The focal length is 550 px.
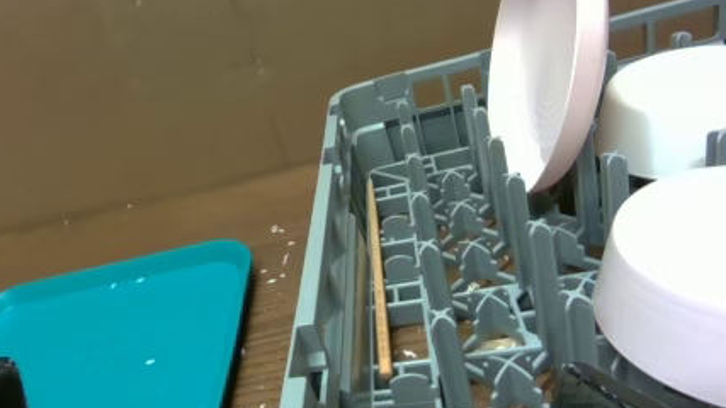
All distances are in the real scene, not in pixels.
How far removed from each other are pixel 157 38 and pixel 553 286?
1.575 ft

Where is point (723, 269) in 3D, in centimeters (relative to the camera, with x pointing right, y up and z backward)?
(13.3, -2.4, -22.6)

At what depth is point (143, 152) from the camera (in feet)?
2.10

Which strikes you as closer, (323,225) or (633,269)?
(633,269)

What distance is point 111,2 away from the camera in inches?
21.71

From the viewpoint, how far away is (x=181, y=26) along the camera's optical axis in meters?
0.57

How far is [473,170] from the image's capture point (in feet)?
1.62

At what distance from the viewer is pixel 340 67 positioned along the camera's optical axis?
589mm

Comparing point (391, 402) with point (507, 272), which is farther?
point (507, 272)

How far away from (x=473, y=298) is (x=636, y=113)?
0.15m

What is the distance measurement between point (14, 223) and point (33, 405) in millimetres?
421

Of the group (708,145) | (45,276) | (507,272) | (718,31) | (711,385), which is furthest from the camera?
(45,276)

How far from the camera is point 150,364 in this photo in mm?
386

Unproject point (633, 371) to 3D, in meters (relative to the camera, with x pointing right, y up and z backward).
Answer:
(0.118, -0.074, -0.265)

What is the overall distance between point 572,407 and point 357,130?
1.425 ft

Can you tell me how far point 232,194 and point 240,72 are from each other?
0.454 feet

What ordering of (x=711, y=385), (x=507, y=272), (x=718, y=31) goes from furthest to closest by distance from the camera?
(x=718, y=31), (x=507, y=272), (x=711, y=385)

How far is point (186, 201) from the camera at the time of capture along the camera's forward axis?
2.098ft

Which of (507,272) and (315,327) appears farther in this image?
(507,272)

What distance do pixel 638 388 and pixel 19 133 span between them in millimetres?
680

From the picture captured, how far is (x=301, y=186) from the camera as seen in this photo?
0.59m

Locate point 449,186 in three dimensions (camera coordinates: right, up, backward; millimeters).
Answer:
(68, 15, -464)

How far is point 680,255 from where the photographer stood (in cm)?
23.7
